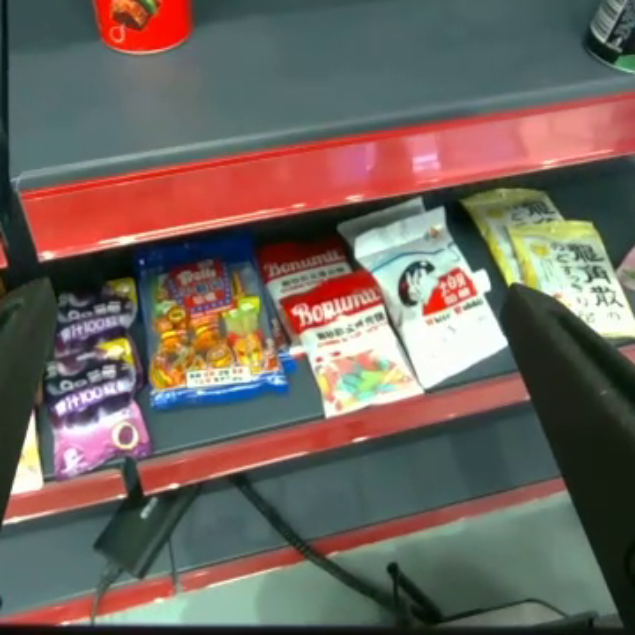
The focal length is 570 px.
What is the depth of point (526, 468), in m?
1.06
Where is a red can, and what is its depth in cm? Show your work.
Location: (131, 29)
Endpoints: (99, 27), (191, 27)
Apparent span = 191 - 99 = 92 px
Actual span ≈ 6.3 cm
Distance from the camera = focal length * actual span / apparent span = 570 * 6.3 / 92 = 39.0 cm
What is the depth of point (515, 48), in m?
0.38
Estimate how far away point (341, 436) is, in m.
0.71
